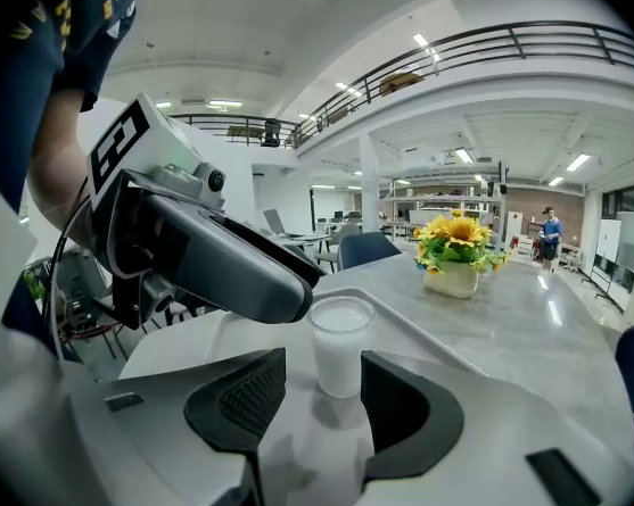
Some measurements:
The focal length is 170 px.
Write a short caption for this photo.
Gripper reaching for a cup beside potted sunflowers
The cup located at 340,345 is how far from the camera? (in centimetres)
around 10.3 cm
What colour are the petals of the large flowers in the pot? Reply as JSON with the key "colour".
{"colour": "yellow"}
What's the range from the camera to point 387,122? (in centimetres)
around 229.6 cm
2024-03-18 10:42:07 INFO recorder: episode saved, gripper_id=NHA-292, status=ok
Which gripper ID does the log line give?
The log line gives the gripper ID as NHA-292.
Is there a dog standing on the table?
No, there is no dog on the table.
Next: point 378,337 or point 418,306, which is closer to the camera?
point 378,337
